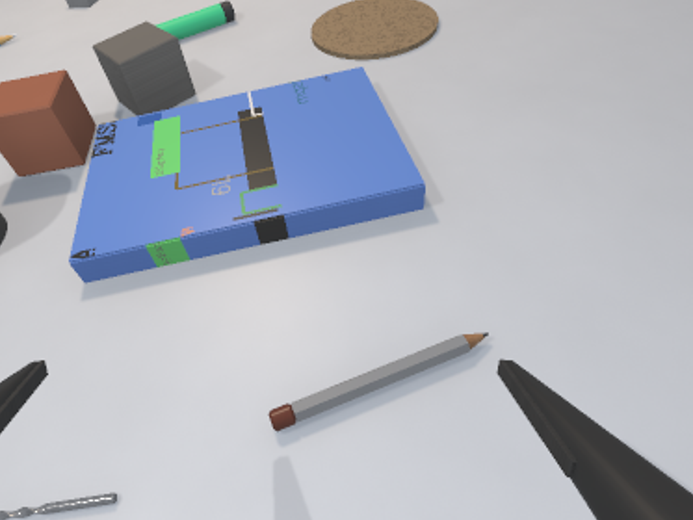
required lateral move for the drill bit near (45, 509) = left
required end effector move to reach the coaster near (374, 28) = right by 7 centimeters, up by 9 centimeters, forward by 30 centimeters
the pencil near (372, 381) lateral displacement relative to the gripper = right by 3 centimeters
claw tip to the cube near (145, 69) distance = 26 centimeters
Euclidean distance to the cube near (39, 123) from fingertips = 24 centimeters
sideways move to the book near (240, 175) = left by 2 centimeters
in-plane offset from the gripper axis to the marker near (199, 21) = left by 7 centimeters, up by 10 centimeters
